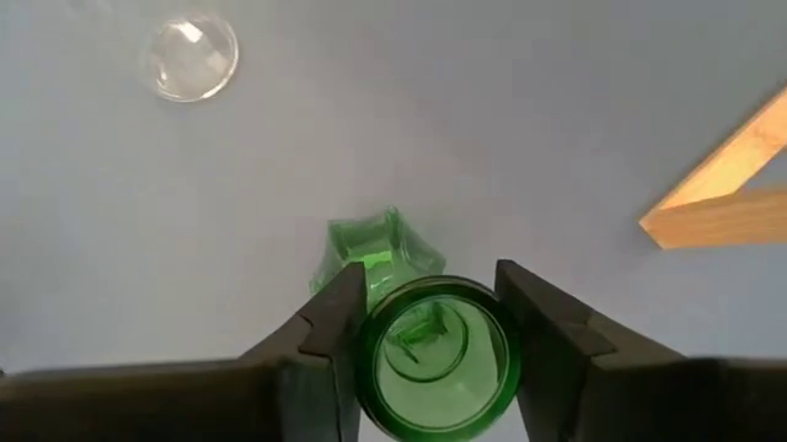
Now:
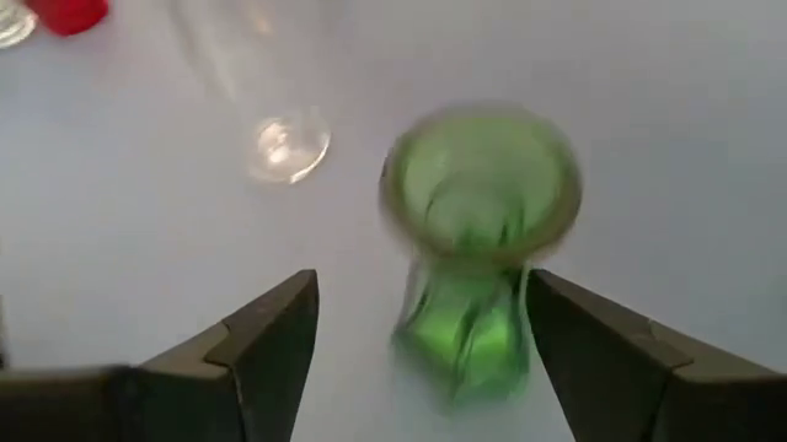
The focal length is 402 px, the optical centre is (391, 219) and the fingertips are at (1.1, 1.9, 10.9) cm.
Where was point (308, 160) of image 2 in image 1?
[216, 75]
